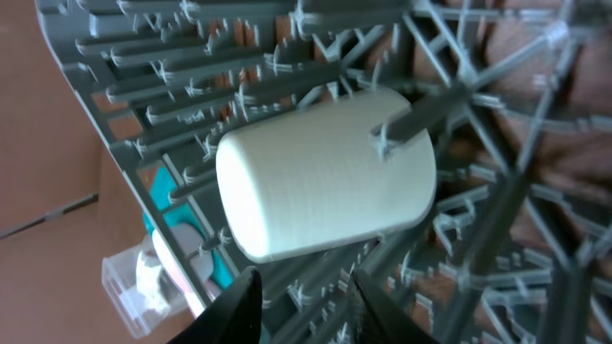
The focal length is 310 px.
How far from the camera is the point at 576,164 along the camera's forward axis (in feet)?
0.465

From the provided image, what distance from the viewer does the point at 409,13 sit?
0.505 ft

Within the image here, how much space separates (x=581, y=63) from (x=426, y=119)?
7.0 cm

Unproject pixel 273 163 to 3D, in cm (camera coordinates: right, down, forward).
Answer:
(-1.2, -0.3, 12.4)

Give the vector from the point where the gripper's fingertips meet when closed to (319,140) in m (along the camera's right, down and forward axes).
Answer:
(0.007, -0.047, 0.034)

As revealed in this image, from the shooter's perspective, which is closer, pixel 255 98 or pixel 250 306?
pixel 250 306

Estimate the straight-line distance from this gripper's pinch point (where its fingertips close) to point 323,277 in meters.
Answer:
0.102

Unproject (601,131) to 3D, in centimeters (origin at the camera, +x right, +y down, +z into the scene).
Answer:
(12.8, -1.7, 13.2)

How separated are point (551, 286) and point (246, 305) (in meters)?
0.148

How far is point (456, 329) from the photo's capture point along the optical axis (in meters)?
0.115

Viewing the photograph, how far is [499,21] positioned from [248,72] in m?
0.195

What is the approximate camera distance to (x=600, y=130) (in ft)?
0.434

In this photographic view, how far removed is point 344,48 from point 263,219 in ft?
0.395

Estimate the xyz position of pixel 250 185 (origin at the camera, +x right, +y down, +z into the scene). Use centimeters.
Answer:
(-2.1, 0.6, 12.2)

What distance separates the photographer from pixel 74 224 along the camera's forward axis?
105.4 cm

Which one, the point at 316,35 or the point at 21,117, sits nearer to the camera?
the point at 316,35

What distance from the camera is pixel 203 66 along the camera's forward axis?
200 millimetres

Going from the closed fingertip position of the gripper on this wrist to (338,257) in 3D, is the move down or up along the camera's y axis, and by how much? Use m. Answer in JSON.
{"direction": "down", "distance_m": 0.022}

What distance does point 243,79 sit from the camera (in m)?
0.277

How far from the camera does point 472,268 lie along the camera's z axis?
0.104 meters

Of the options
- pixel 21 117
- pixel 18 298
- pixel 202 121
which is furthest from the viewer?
pixel 18 298

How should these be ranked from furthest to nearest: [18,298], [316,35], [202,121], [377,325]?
[18,298]
[202,121]
[316,35]
[377,325]

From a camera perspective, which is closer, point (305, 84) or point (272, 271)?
point (305, 84)

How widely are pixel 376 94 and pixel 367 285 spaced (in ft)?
0.337

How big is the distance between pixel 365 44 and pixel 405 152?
78 millimetres

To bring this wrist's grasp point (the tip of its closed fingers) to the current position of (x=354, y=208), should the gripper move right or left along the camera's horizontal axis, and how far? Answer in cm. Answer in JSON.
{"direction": "right", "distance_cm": 2.2}

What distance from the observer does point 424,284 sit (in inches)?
8.81
